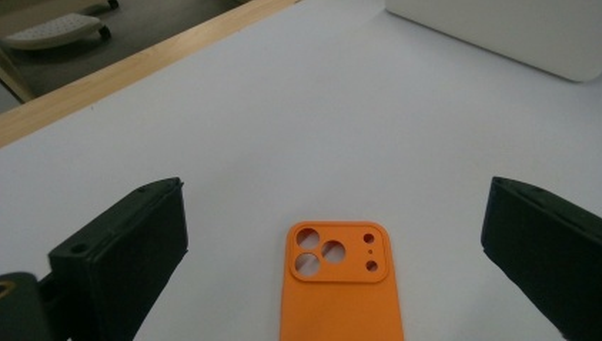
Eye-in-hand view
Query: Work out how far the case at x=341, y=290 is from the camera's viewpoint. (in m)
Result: 0.203 metres
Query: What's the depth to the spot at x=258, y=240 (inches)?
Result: 9.4 inches
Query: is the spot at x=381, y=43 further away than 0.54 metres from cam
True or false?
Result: false
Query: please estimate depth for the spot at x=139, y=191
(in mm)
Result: 79 millimetres
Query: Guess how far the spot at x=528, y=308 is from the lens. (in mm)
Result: 201 millimetres
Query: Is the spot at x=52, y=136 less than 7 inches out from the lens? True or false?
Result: false
